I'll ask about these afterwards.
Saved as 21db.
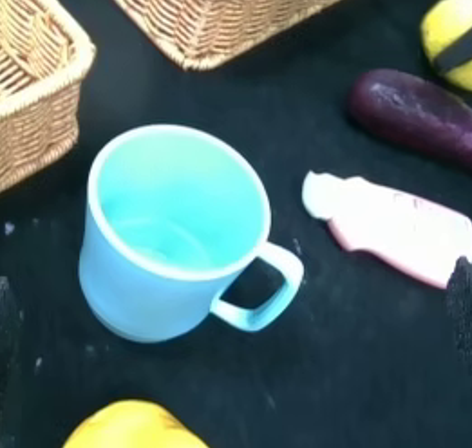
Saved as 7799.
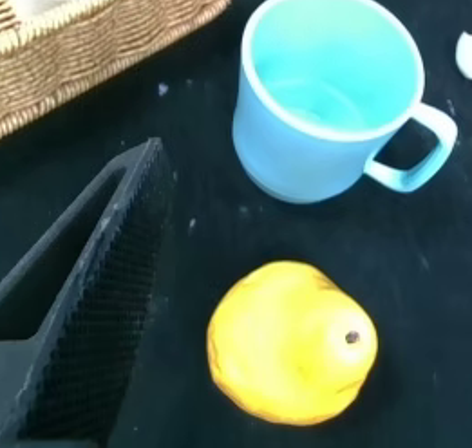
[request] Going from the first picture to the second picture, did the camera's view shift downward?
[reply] yes
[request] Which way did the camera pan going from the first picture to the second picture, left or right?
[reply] left
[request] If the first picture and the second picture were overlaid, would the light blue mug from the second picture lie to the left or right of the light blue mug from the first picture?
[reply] right
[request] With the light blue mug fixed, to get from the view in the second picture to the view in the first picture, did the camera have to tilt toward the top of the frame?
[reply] yes
